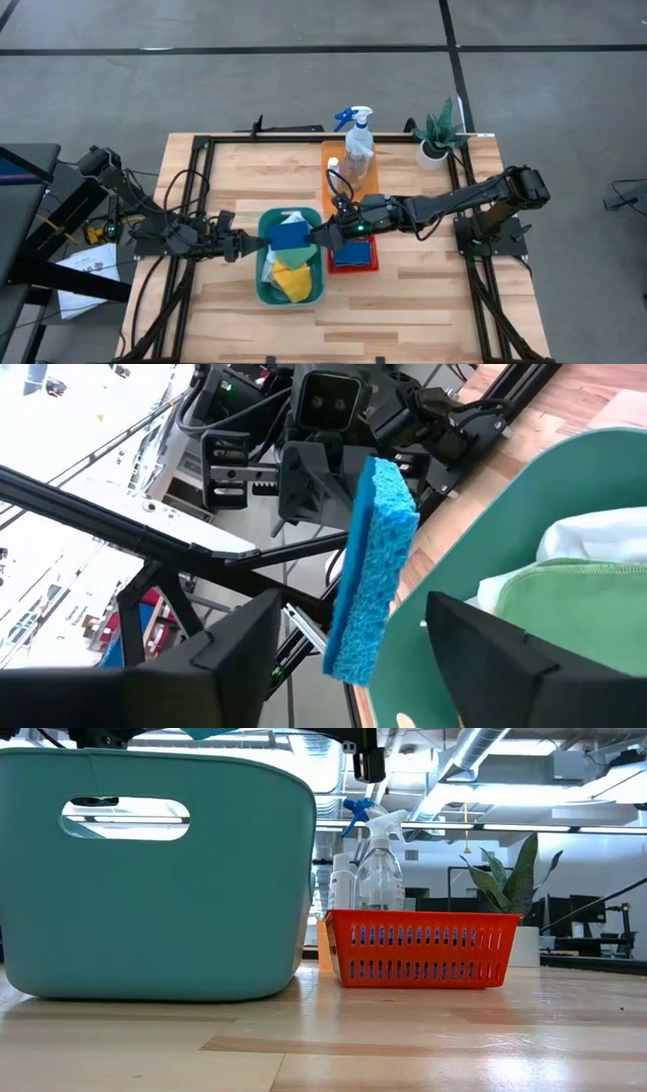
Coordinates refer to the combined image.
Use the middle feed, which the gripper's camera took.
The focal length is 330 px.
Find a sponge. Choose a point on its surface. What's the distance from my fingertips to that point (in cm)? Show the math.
Where the fingertips would meet: pixel (355, 603), depth ≈ 10.9 cm
Sponge: pixel (368, 557), depth ≈ 7.5 cm
Ahead = object depth − fingertip depth = 7.5 − 10.9 = -3.4 cm
Right of the fingertips ≈ 0.0 cm
Down from the fingertips ≈ -1.6 cm
Total distance = √(ahead² + right² + down²) = √((-3.4)² + 0.0² + (-1.6)²) = 3.8 cm
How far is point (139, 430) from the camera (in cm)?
403.7
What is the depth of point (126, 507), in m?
3.505
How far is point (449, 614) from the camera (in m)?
0.087
